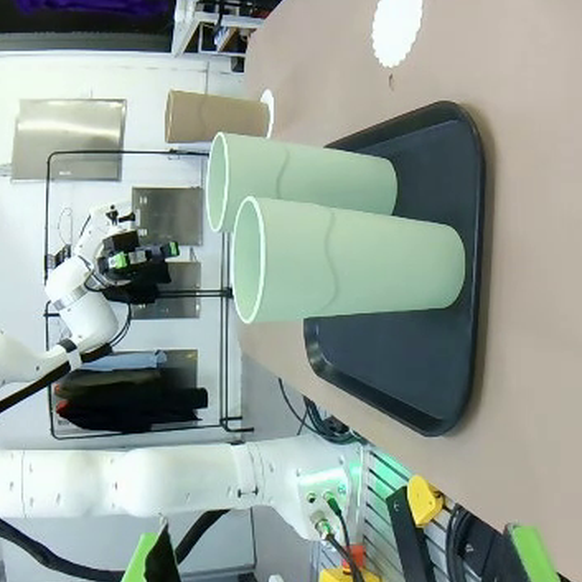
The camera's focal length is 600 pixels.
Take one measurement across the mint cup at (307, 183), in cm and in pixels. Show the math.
True size ≈ 17.2 cm
Edge pixels: (206, 183), (396, 183)
Size in the image = 396 − 206 = 190 px
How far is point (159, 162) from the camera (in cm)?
390.3
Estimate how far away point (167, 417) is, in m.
4.021
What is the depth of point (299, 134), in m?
0.759
